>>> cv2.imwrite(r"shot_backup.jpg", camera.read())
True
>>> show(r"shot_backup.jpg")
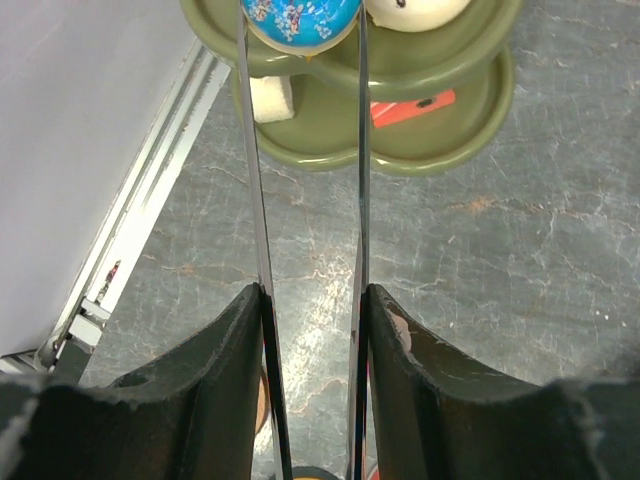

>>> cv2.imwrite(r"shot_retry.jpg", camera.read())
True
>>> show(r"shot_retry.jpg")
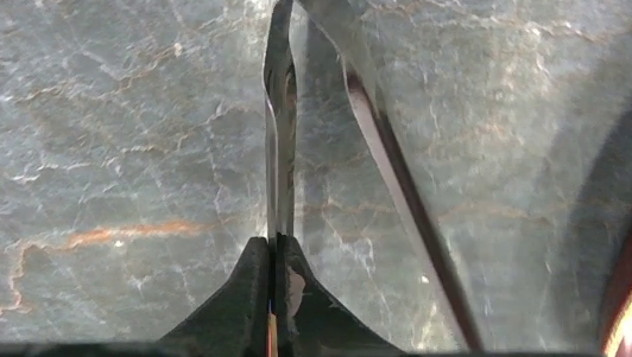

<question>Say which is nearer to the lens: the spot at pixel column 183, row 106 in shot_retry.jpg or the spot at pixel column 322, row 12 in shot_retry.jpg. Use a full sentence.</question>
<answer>The nearer to the camera, of the spot at pixel column 183, row 106 in shot_retry.jpg and the spot at pixel column 322, row 12 in shot_retry.jpg, is the spot at pixel column 322, row 12 in shot_retry.jpg.</answer>
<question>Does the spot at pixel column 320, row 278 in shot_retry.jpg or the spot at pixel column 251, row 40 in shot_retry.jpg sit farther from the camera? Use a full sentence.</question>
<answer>Of the spot at pixel column 320, row 278 in shot_retry.jpg and the spot at pixel column 251, row 40 in shot_retry.jpg, the one with the larger depth is the spot at pixel column 320, row 278 in shot_retry.jpg.</answer>
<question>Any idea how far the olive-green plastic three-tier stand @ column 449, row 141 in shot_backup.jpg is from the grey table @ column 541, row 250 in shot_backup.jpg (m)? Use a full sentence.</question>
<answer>The segment joining the olive-green plastic three-tier stand @ column 449, row 141 in shot_backup.jpg and the grey table @ column 541, row 250 in shot_backup.jpg has a length of 0.119 metres.</answer>
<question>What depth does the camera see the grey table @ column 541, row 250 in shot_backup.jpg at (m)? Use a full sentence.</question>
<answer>In camera coordinates, the grey table @ column 541, row 250 in shot_backup.jpg has a depth of 0.357 metres.</answer>
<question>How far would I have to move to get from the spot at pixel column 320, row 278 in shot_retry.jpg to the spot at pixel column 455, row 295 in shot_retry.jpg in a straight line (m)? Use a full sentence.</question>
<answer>The distance of the spot at pixel column 320, row 278 in shot_retry.jpg from the spot at pixel column 455, row 295 in shot_retry.jpg is about 0.046 metres.</answer>
